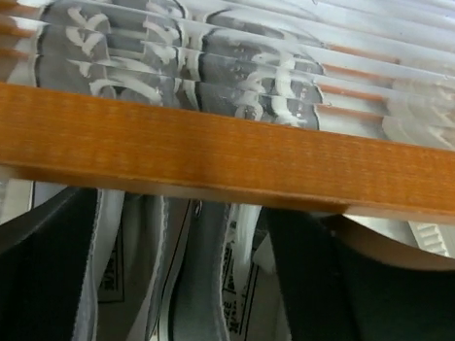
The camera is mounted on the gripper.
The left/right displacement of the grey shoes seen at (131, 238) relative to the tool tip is 2.1 centimeters left.
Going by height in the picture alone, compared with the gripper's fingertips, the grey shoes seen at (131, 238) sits lower.
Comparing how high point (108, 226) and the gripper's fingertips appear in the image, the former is lower.
